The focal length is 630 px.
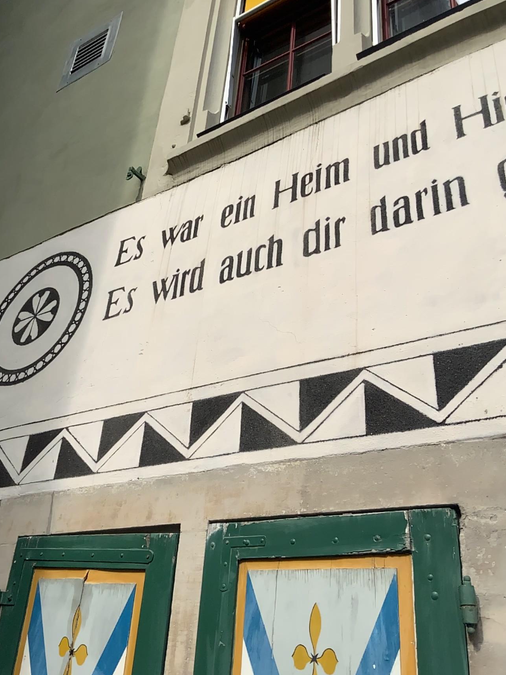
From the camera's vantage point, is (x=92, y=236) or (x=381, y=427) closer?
(x=381, y=427)

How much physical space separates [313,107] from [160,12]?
173cm

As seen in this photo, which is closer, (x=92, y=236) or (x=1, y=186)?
(x=92, y=236)

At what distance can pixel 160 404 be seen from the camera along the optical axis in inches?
84.8

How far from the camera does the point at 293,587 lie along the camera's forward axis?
5.29 feet

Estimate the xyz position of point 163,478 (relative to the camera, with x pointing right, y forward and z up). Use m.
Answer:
(-0.28, 2.00, -0.45)

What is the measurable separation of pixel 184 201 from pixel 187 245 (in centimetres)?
26

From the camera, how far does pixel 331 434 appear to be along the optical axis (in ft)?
5.73

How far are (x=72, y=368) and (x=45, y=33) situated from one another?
3307mm

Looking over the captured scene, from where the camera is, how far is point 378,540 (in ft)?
5.09

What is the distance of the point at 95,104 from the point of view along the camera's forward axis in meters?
3.57

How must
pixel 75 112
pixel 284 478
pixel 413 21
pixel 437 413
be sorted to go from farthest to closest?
pixel 75 112 → pixel 413 21 → pixel 284 478 → pixel 437 413

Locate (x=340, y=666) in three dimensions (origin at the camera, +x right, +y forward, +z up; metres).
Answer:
(0.20, 1.47, -0.76)

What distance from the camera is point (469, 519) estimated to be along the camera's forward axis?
4.76 feet

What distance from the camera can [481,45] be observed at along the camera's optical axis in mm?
2070

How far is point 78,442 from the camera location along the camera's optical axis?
7.53ft

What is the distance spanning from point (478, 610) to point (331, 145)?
62.3 inches

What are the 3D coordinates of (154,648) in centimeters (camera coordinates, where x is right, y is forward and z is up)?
(-27, 176, -86)

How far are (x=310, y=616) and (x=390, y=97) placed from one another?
1.69m

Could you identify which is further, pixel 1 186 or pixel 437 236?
pixel 1 186

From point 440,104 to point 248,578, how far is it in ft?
5.20

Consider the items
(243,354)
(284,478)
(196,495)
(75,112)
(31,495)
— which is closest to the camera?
(284,478)

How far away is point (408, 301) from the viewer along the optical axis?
1791 mm
